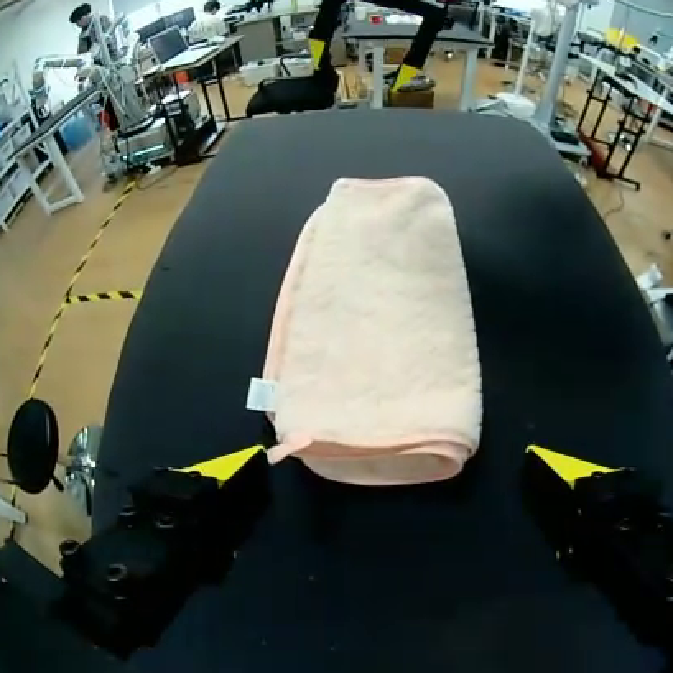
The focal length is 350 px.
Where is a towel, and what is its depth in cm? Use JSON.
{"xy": [377, 326], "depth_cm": 31.6}
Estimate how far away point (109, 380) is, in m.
0.980
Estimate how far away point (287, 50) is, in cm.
239.6
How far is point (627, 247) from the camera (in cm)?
152.5
